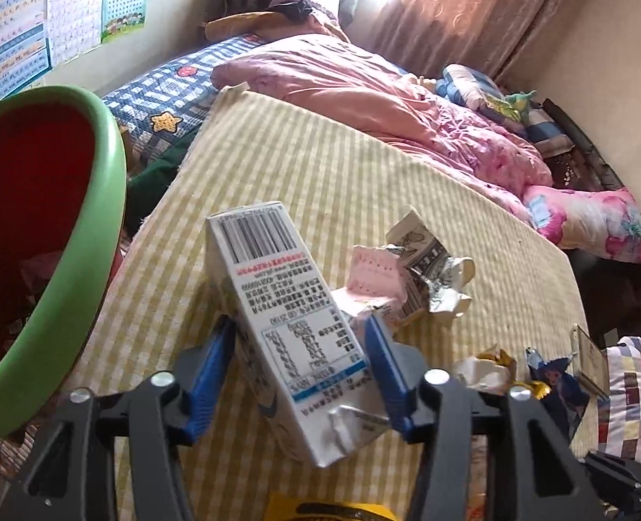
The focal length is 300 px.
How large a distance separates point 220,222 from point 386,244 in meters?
0.14

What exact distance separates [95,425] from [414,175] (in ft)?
1.03

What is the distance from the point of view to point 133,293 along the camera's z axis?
13.4 centimetres

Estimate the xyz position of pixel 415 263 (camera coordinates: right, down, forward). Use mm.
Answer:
(62, 2, 187)

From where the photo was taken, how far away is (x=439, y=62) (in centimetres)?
201.6

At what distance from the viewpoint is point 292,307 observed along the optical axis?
110 millimetres

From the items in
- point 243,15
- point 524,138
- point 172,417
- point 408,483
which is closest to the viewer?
point 172,417

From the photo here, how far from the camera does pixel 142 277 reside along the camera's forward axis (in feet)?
0.46

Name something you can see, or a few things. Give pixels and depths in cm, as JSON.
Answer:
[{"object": "bed", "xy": [326, 160], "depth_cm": 24.8}, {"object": "bin", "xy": [105, 213], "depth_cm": 9.5}, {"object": "pink quilt", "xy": [351, 88], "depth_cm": 76.9}, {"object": "milk carton", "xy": [284, 310], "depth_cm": 10.8}]

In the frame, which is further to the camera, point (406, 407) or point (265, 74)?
point (265, 74)

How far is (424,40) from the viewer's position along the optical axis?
1.90 metres

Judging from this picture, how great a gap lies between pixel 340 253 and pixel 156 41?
230.4cm

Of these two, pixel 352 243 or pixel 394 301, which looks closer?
pixel 394 301

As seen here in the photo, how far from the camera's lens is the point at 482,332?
0.21 meters

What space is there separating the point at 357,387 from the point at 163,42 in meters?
2.46

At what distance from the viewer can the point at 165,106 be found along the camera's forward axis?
69.0cm

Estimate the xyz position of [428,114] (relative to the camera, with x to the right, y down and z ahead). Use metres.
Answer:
(0.443, -0.579, 1.039)

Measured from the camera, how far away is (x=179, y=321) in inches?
5.41
